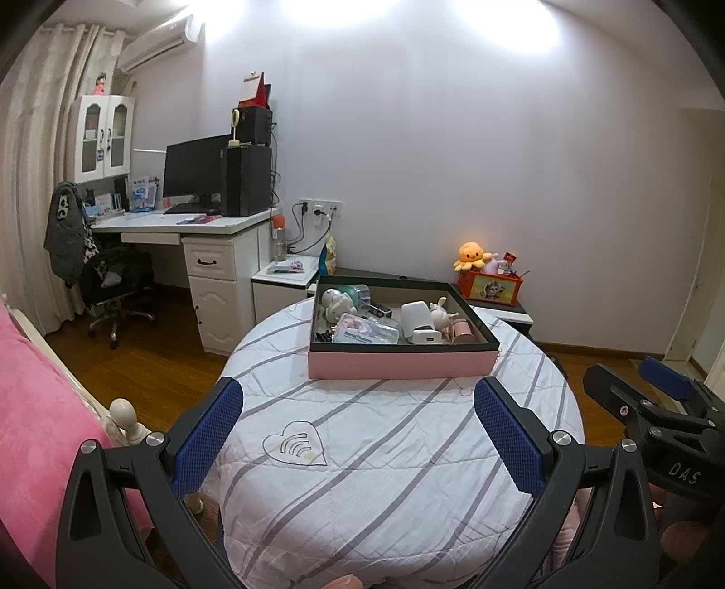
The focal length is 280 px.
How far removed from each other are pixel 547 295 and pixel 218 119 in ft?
8.004

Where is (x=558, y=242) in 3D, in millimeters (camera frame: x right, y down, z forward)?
(1268, -350, 1386)

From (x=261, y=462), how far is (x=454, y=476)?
201 mm

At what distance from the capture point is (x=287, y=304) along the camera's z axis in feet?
4.562

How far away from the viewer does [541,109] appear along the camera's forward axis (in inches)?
42.57

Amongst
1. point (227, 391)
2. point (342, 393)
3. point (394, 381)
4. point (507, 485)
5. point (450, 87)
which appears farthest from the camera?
point (450, 87)

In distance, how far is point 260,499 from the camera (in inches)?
8.06

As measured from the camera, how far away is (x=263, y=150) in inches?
49.92

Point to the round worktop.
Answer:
(390, 476)

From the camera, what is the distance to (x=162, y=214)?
4.759 ft

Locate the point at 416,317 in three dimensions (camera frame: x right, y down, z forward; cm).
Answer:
(9.9, 3.2, 45.0)

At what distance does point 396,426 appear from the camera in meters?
0.303

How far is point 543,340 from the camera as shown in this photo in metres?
1.658

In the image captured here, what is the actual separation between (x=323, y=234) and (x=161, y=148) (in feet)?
4.805

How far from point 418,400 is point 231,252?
1.071 meters

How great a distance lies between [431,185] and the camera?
1403 mm

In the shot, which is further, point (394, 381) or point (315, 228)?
point (315, 228)

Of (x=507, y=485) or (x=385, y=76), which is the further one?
(x=385, y=76)
